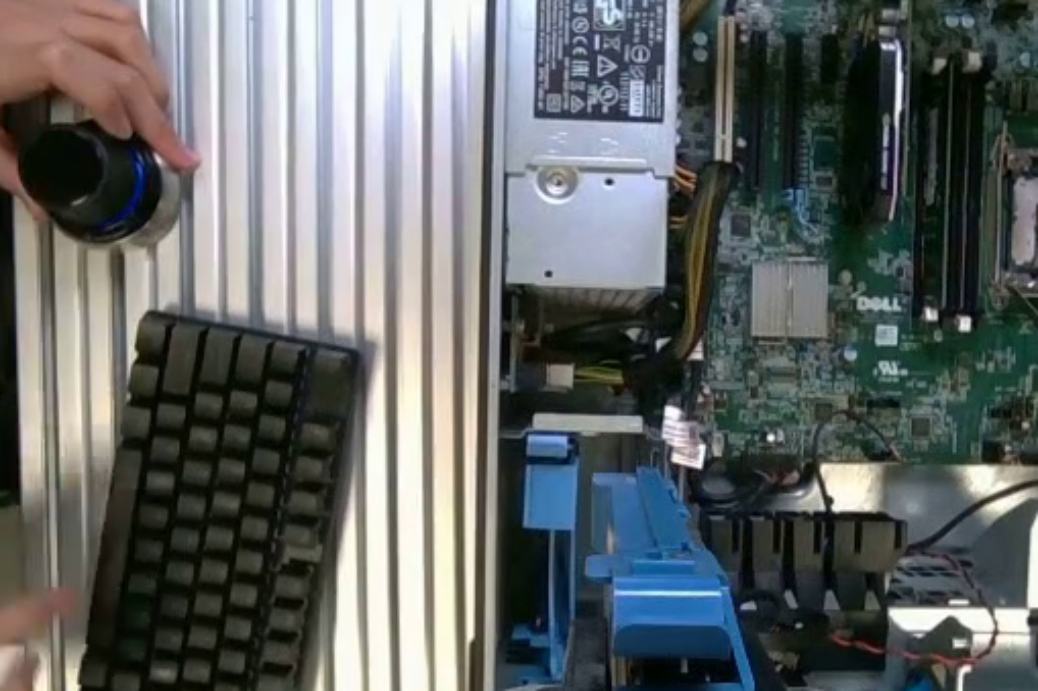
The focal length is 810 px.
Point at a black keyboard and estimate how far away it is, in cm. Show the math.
Location: (204, 555)
Opposite edges: (96, 584), (307, 621)
Size in pixels = √((307 − 96)² + (621 − 584)²) = 214 px
Actual size ≈ 11.8 cm
Depth = focal length × actual size ÷ size in pixels = 810 × 11.8 ÷ 214 = 44.7 cm
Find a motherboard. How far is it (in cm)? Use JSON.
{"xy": [973, 247], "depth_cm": 46.1}
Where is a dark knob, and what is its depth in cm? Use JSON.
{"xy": [90, 176], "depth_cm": 41.8}
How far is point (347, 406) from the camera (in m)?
0.460
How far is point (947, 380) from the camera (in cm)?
47.2
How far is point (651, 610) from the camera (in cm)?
12.3
